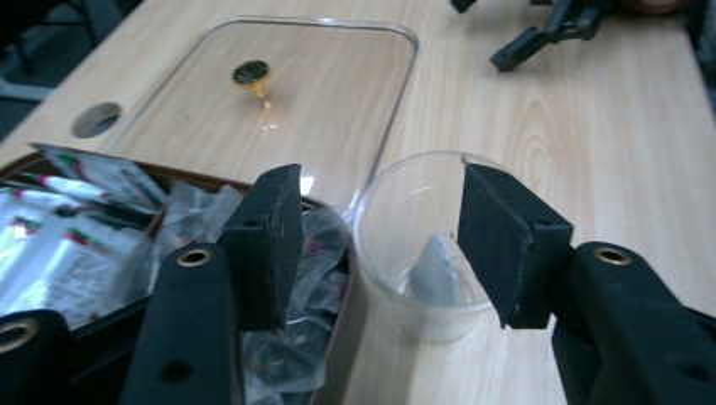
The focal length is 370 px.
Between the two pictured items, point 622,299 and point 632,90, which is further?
point 632,90

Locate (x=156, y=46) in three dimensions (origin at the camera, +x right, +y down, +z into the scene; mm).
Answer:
(-232, -180, 417)

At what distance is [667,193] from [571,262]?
226 millimetres

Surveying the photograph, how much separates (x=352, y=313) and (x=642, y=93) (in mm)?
287

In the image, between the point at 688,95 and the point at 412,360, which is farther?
the point at 688,95

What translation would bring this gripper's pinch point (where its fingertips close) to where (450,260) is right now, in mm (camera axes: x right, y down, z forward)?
(33, 25, 61)

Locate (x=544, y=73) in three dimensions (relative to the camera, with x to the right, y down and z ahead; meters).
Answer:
(0.159, -0.111, 0.312)

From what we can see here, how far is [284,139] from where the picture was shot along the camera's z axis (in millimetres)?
309

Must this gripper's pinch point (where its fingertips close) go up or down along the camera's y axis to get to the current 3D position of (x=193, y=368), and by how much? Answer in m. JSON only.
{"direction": "down", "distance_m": 0.021}

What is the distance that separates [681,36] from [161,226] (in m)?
0.43

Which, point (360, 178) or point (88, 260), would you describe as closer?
point (88, 260)

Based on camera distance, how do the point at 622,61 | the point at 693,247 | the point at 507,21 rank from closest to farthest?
the point at 693,247 < the point at 622,61 < the point at 507,21

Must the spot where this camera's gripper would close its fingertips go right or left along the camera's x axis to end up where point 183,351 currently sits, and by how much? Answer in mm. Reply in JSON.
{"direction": "left", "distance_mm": 36}

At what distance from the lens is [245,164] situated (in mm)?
299

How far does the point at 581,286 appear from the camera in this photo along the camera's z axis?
70 mm

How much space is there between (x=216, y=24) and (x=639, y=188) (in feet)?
1.46

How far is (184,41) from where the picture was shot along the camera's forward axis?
0.41 m

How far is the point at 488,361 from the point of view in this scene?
19.7 centimetres

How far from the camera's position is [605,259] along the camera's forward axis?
0.07 m

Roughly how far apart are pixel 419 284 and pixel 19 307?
19.8 cm

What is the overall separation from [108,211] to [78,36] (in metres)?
2.19

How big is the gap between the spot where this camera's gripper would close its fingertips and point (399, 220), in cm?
6.4

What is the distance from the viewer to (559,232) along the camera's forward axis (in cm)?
7.6

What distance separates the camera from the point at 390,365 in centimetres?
20.2

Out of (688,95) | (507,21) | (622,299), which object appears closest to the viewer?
(622,299)

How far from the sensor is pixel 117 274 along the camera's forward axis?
18.9 cm

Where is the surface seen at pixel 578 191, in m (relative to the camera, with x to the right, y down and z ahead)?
(0.149, -0.008, 0.246)
